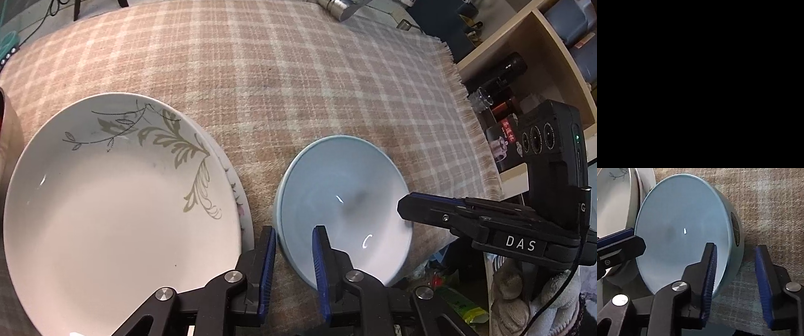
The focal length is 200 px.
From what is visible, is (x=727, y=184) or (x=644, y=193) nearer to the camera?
(x=727, y=184)

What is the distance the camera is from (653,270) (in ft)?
0.61

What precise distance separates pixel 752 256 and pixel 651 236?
9.9 centimetres

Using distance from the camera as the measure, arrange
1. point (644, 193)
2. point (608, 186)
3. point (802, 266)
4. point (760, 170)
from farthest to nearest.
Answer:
point (608, 186)
point (644, 193)
point (760, 170)
point (802, 266)

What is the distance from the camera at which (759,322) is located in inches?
6.74

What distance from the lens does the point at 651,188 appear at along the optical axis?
23.0 centimetres

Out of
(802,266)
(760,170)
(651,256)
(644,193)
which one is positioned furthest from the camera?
(644,193)

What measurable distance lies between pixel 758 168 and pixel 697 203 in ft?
0.23

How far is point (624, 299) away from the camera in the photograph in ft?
0.26

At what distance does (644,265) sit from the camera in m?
0.19

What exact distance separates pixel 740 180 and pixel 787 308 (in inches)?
5.75

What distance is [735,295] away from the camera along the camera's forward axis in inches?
7.33

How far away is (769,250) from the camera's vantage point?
0.17 meters

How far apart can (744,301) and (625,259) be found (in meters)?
0.12

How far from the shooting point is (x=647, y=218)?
0.610 feet

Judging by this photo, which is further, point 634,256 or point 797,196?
point 634,256

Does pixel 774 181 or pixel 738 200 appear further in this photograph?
pixel 738 200

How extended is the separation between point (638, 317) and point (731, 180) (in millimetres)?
163

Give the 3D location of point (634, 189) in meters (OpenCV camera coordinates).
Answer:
(-0.079, -0.068, 0.210)

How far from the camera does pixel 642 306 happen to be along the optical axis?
0.08 m

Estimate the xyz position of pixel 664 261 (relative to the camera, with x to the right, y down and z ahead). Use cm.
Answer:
(-3.5, 1.0, 18.9)

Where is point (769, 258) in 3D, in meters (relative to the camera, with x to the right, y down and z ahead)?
(0.037, 0.005, 0.103)

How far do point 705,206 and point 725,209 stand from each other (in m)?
0.04
